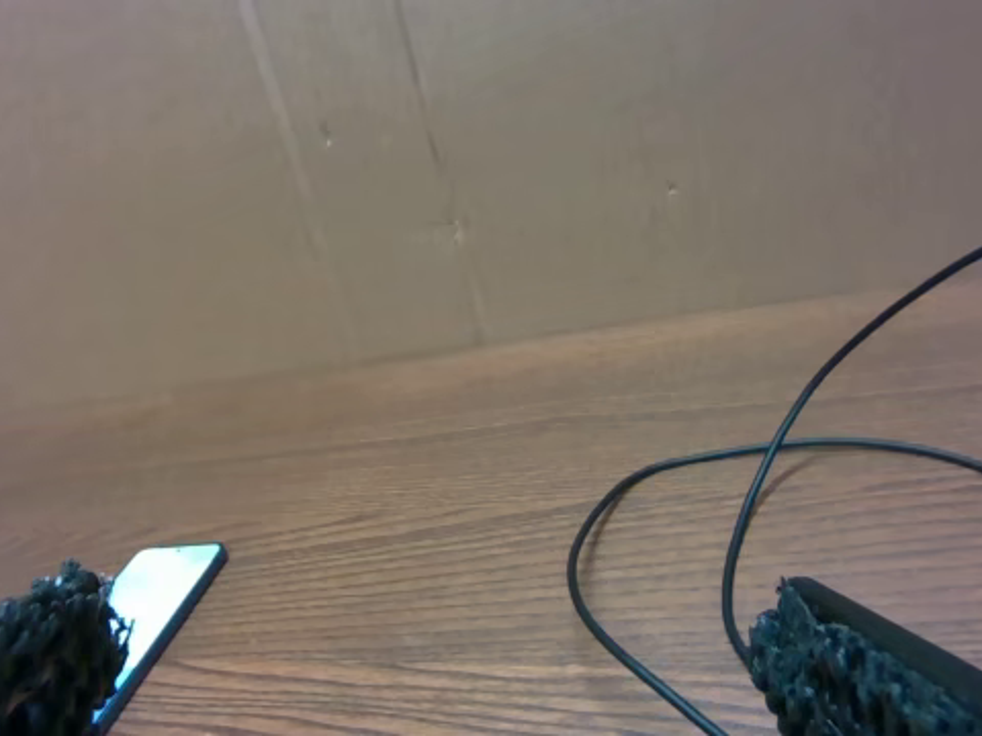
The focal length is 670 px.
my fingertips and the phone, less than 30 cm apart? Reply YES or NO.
NO
